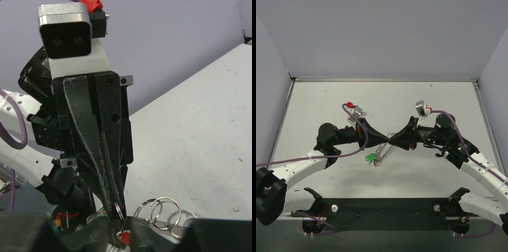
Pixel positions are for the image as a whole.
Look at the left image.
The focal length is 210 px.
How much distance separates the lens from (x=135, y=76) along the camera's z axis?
0.74m

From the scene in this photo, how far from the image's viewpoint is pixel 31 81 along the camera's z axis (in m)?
0.27

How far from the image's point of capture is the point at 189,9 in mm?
670

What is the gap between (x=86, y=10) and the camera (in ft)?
0.56

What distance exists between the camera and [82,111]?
0.17 metres

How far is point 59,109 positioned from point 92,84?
42mm

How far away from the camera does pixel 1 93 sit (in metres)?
0.33

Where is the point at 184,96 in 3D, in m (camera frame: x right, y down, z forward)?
(0.186, -0.095, 0.670)

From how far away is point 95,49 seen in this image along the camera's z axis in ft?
0.63

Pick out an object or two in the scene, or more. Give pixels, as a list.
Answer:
- red key [123, 239]

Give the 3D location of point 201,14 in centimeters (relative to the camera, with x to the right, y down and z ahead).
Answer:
(25.0, -37.1, 68.7)

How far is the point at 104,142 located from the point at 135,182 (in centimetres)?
38.4

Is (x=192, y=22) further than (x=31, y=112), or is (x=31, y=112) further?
(x=192, y=22)

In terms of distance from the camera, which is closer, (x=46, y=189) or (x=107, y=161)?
(x=107, y=161)

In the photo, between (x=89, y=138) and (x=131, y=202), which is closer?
(x=89, y=138)

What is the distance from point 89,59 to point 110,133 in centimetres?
7.5

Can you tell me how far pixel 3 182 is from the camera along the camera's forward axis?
28.65 inches

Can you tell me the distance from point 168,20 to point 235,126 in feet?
1.34
